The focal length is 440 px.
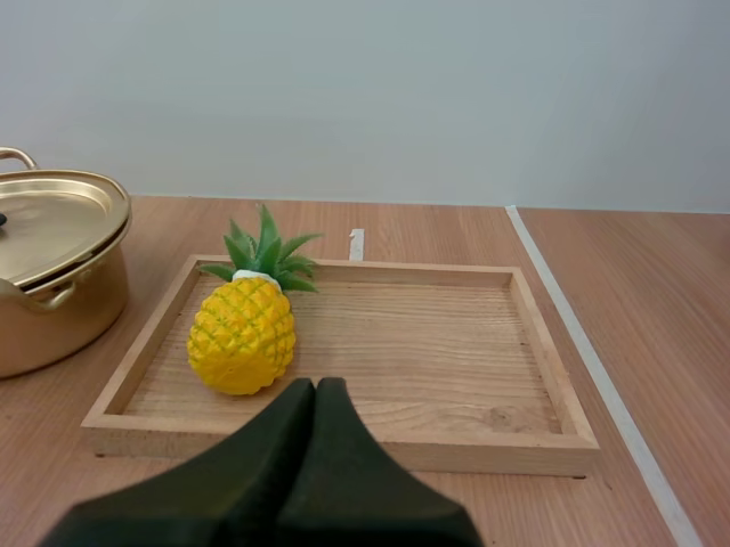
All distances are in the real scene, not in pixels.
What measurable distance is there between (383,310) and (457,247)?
12.7 centimetres

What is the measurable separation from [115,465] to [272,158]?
12.70 inches

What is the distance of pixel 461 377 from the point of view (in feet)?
0.91

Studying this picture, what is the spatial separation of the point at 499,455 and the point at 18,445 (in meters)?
0.26

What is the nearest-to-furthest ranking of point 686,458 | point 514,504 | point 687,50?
point 514,504 < point 686,458 < point 687,50

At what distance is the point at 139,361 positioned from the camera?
26.4 cm

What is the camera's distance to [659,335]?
0.32m

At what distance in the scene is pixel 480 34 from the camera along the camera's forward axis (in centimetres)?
38.6

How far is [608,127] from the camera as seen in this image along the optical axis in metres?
0.43

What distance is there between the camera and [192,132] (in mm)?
445

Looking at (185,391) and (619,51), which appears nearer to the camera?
(185,391)

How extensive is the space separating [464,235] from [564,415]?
22.7 centimetres

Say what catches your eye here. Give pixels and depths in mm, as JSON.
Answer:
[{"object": "wooden tray", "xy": [456, 354], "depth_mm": 292}, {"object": "yellow toy pineapple", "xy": [245, 325], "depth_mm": 229}, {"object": "gold pot", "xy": [51, 275], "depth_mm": 245}]

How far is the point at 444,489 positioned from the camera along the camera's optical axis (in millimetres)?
226

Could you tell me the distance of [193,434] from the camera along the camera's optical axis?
224 millimetres

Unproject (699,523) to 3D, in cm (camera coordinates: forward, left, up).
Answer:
(21.5, -16.3, -12.1)

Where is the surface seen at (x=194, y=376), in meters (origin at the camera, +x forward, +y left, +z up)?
(0.270, 0.106, -0.061)

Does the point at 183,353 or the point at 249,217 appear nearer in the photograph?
the point at 183,353
